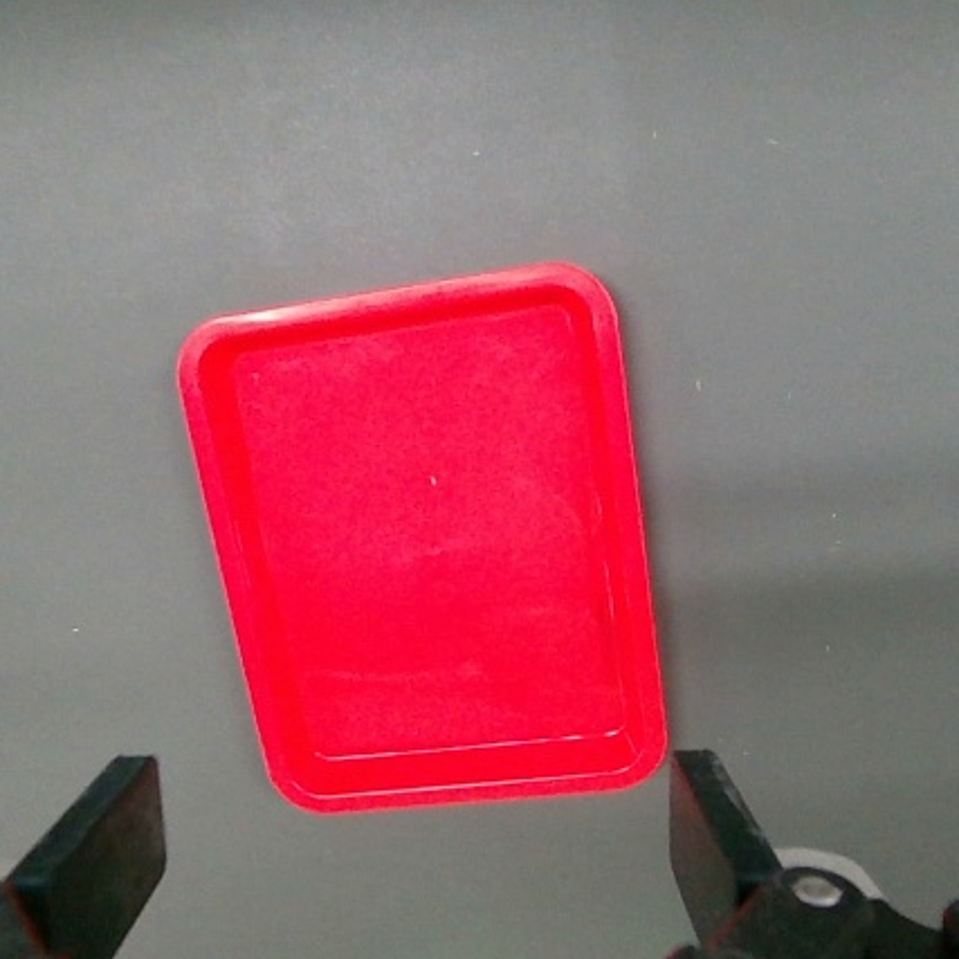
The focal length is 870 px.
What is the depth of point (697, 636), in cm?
55.8
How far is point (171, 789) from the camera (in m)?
0.623
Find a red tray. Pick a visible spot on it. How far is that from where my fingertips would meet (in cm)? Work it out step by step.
Where the fingertips would meet: pixel (419, 810), depth ≈ 16.4 cm
Red tray: pixel (414, 450), depth ≈ 54.6 cm
Ahead = object depth - fingertip depth = 54.6 - 16.4 = 38.2 cm
Right of the fingertips ≈ -2.7 cm
Down from the fingertips ≈ -8.2 cm
Straight-line distance = √(ahead² + right² + down²) = √(38.2² + (-2.7)² + (-8.2)²) = 39.2 cm
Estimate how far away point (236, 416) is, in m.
0.550
